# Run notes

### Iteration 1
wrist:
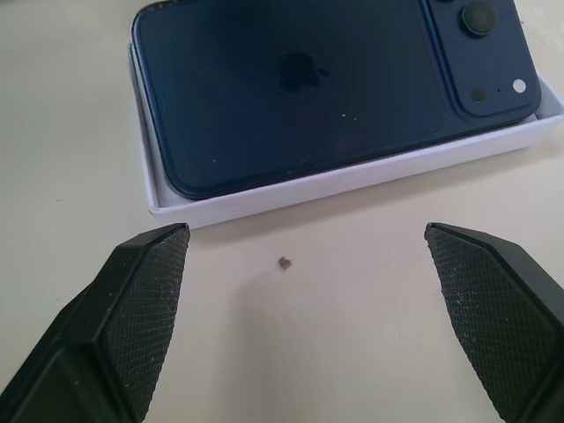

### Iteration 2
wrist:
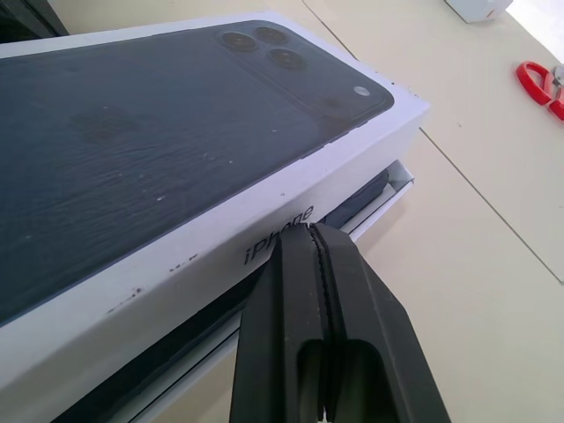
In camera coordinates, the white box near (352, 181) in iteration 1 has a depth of 143 millimetres.
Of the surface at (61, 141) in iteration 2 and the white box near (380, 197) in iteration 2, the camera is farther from the white box near (380, 197) in iteration 2.
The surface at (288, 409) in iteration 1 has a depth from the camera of 115 millimetres.
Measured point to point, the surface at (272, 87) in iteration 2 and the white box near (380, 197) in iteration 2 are 72 millimetres apart.
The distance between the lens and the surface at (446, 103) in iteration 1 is 141 millimetres.
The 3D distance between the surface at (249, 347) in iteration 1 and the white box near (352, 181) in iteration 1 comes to 76 millimetres.
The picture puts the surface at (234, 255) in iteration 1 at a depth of 141 millimetres.
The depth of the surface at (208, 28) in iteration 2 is 145 millimetres.
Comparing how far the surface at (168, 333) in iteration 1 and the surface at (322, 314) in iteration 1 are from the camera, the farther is the surface at (322, 314) in iteration 1.
